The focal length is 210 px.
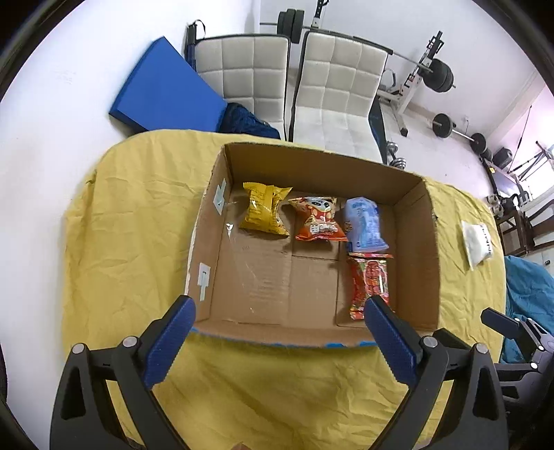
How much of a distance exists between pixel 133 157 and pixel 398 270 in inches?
22.50

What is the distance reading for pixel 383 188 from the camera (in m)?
0.33

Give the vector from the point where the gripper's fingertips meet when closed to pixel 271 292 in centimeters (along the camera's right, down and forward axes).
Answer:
(-0.9, 5.3, 18.2)

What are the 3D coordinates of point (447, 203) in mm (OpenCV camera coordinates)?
(428, -78, 407)

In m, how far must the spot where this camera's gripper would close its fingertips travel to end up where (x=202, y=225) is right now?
0.16

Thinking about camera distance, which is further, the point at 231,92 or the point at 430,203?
the point at 231,92

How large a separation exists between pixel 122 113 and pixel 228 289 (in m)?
0.47

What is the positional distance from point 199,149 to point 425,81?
1.95 m

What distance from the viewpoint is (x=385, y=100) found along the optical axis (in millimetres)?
1669

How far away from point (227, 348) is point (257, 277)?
11.9cm

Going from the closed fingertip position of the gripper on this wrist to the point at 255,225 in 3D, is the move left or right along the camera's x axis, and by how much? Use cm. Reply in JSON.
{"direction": "left", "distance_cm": 3.3}

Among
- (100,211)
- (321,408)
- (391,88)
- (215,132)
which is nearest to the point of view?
(321,408)

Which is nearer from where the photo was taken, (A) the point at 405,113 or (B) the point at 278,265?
(B) the point at 278,265

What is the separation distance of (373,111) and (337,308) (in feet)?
5.17

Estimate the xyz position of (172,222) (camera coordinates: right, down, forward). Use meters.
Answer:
(-0.178, -0.021, 0.331)

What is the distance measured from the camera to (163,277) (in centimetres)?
29.6

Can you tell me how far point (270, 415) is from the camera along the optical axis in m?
0.24

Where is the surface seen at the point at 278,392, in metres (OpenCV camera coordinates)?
(0.001, 0.242, 0.259)

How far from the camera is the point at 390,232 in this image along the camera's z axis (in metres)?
0.35

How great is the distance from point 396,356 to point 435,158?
84.00 inches

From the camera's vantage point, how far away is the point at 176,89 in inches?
18.51

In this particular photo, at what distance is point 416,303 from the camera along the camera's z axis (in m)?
0.27

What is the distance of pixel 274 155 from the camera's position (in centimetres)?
29.6

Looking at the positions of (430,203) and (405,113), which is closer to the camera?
(430,203)

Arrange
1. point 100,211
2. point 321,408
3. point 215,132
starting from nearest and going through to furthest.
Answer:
point 321,408 → point 100,211 → point 215,132

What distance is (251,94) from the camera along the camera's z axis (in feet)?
2.39

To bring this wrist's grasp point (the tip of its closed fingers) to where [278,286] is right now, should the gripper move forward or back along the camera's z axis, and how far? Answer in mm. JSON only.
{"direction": "forward", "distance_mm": 186}
